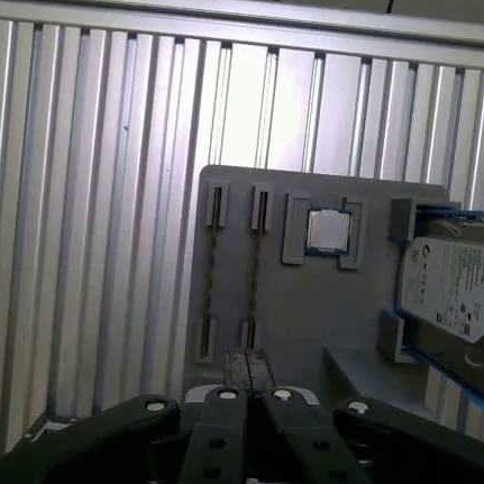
The distance between the lens and the slatted aluminium table near (76,230) is 37.5 cm.
The distance between the lens and the holder near (302,321) is 37.0 cm.
The distance between the lens and the silver hard drive near (465,302) is 27.1 cm.
The distance between the lens and the small square processor chip near (327,230) is 35.5 cm.
The small square processor chip near (327,230) is roughly 3.3 cm across.
